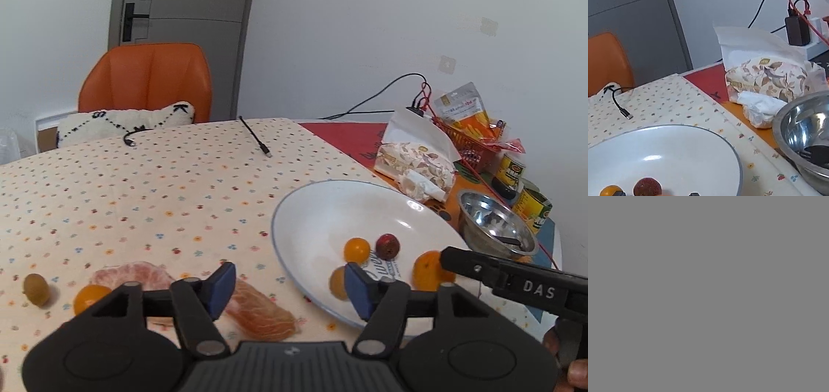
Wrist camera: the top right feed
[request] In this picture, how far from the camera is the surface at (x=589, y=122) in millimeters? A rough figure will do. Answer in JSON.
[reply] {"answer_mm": 490}
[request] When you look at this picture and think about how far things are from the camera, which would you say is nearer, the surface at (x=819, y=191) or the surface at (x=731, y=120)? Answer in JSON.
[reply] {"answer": "surface at (x=819, y=191)"}
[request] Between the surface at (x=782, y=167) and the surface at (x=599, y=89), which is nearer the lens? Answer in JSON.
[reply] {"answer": "surface at (x=782, y=167)"}
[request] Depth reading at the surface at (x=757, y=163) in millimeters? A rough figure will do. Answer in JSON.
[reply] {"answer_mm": 250}
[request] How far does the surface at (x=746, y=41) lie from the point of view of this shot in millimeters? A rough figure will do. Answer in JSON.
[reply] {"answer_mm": 360}
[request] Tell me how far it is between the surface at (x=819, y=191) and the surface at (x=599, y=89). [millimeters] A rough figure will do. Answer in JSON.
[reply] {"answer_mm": 949}
